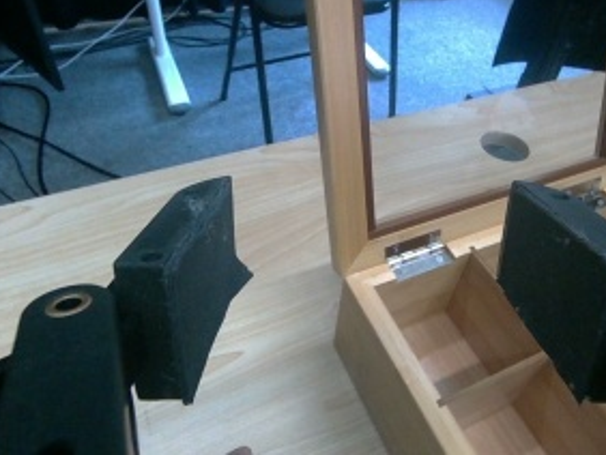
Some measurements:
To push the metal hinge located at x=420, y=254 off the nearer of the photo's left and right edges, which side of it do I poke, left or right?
left
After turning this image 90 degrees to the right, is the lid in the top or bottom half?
bottom
